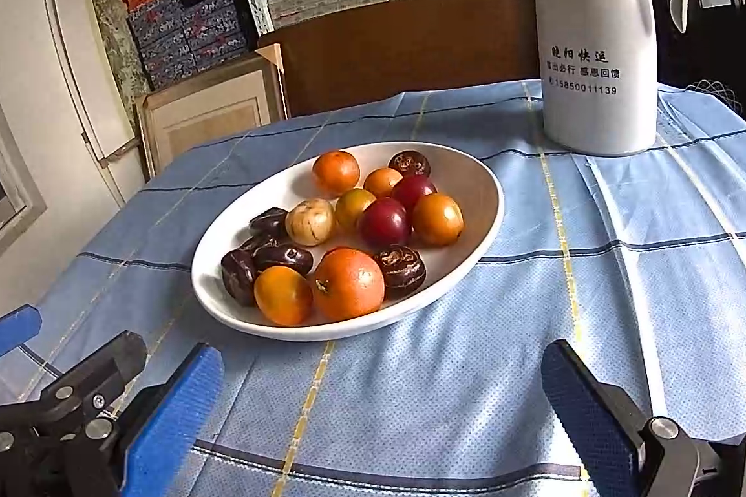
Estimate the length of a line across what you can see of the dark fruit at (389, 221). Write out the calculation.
Actual size ≈ 3.8 cm
Edge pixels: (357, 225), (409, 219)
Size in pixels = √((409 − 357)² + (225 − 219)²) = 52 px
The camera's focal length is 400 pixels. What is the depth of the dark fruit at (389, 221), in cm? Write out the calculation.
Depth = focal length × actual size / size in pixels = 400 × 3.8 / 52 = 29.2 cm
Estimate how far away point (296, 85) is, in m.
1.21
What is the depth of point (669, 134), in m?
0.37
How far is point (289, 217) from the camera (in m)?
0.32
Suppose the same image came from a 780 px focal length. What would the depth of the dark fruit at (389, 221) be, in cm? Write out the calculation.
Depth = focal length × actual size / size in pixels = 780 × 3.8 / 52 = 57.0 cm
